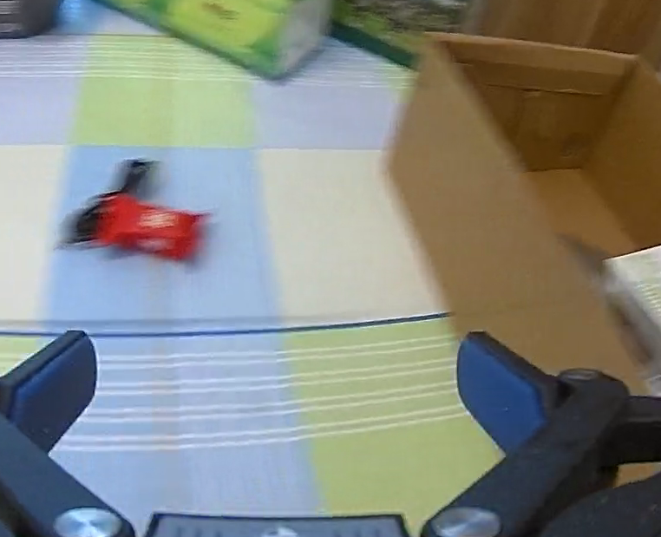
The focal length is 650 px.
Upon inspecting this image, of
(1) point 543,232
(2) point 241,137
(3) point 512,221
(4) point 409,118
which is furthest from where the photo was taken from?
(2) point 241,137

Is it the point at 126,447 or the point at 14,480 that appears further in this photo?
the point at 126,447

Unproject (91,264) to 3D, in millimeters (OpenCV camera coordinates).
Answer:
(-152, -1, 394)

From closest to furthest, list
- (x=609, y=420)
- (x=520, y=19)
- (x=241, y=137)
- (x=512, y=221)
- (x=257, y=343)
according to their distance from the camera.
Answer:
1. (x=609, y=420)
2. (x=512, y=221)
3. (x=257, y=343)
4. (x=241, y=137)
5. (x=520, y=19)

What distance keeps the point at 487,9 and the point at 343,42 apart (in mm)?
260

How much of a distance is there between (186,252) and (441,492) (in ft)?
0.707

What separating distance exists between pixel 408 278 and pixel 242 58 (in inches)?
10.48

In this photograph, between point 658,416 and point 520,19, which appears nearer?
point 658,416

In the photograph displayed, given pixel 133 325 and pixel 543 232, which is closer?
pixel 543 232

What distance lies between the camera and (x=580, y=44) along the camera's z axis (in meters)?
0.875

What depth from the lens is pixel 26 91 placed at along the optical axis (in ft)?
1.604

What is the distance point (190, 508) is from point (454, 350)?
0.197 meters

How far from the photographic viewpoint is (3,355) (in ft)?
1.101

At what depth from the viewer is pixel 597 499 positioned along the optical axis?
0.067 m

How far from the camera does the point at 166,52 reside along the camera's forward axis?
1.869ft

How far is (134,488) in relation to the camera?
1.011 ft

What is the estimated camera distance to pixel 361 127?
55.5 cm

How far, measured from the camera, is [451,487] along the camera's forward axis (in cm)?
34.9

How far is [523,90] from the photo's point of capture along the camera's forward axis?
1.581 feet

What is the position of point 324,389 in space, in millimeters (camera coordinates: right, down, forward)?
(-3, 71, 376)

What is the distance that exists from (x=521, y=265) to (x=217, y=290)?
0.187 metres

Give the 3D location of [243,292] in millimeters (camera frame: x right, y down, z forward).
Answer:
(-55, 16, 409)

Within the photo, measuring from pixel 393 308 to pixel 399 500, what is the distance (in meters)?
0.135
